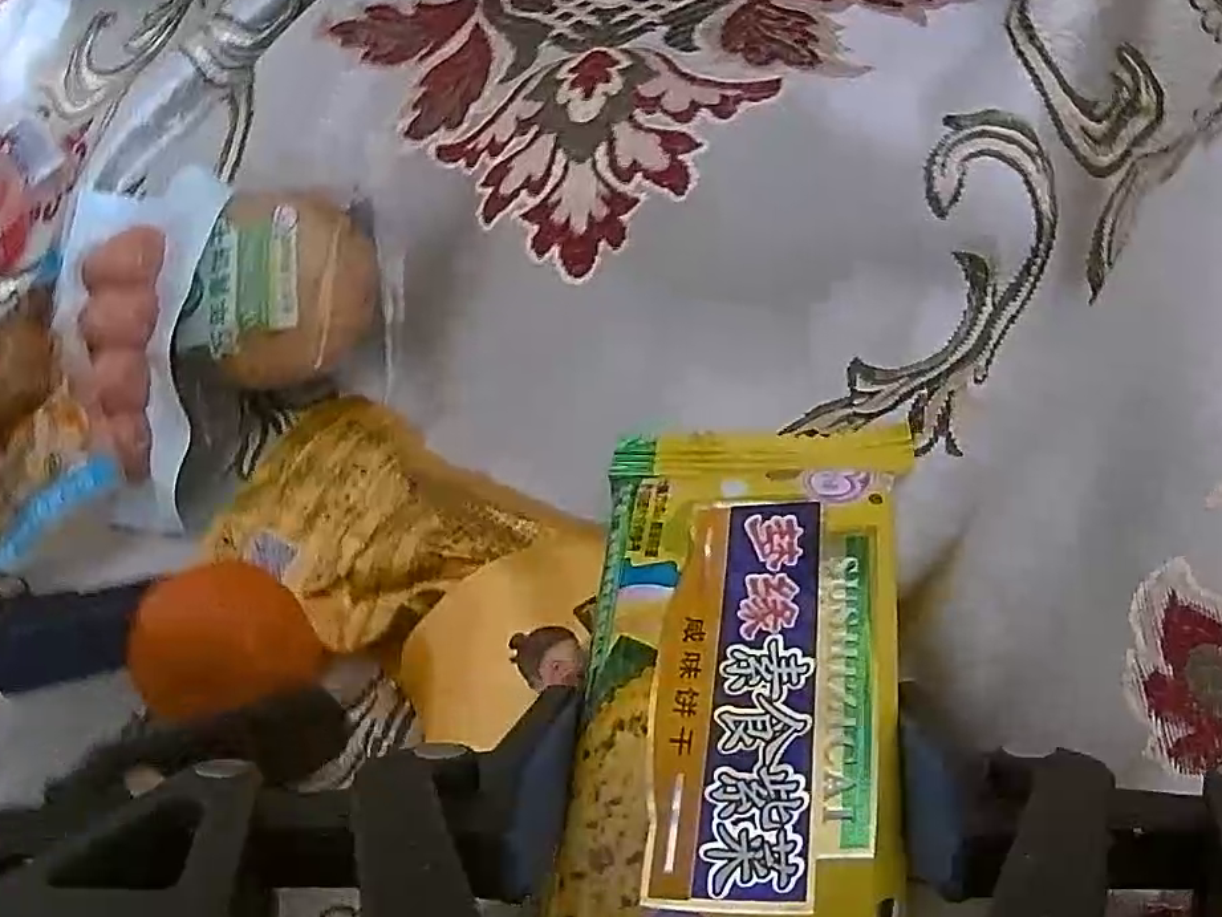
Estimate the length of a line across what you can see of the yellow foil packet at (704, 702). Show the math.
True size ≈ 4.2 cm
Edge pixels: (588, 701), (896, 704)
Size in pixels = √((896 - 588)² + (704 - 701)²) = 308 px
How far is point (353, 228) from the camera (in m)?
0.216
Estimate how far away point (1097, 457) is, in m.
0.151
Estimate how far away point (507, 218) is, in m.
0.219
